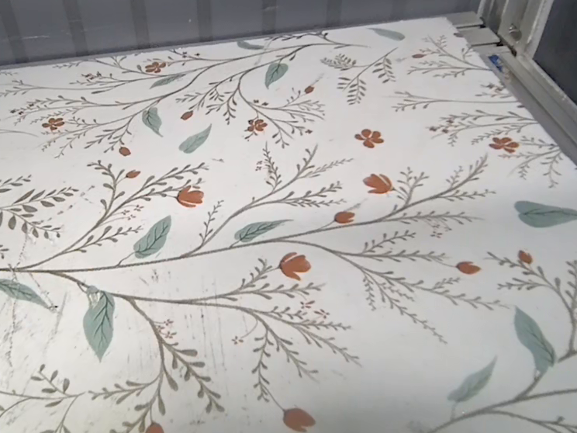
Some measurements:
Input: distance from camera to pixel x=207, y=263? Report lengths in inches.
Output: 10.4 inches
Input: Let me know the depth of pixel x=201, y=320. Report lengths in inches.
Output: 9.5 inches
Input: Depth-wise, which is further back, pixel x=1, y=31 or pixel x=362, y=261?
Output: pixel x=1, y=31
Input: From this vantage point, how far off is pixel x=110, y=403? Report lengths in inches.
Output: 8.3 inches
Input: What's the distance from my viewpoint to pixel x=370, y=38? Report lengths in inches.
Output: 16.7 inches
Input: How far is pixel x=201, y=144 from where the picture was taken? Report lengths in inches.
Output: 13.0 inches
Input: So how far is pixel x=207, y=263 from pixel x=362, y=261? Report lengths in inches.
Output: 3.0 inches
Input: How much is the distance from pixel x=110, y=403 to pixel x=201, y=144? Report lengths in inches.
Output: 6.7 inches
